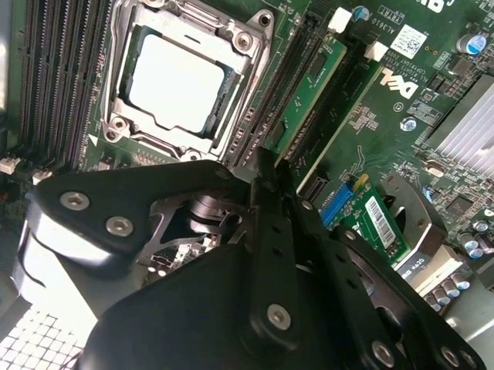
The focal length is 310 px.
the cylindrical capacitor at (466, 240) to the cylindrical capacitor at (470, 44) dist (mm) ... 120
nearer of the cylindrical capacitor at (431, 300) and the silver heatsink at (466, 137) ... silver heatsink
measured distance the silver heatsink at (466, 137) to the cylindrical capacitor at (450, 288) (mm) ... 117
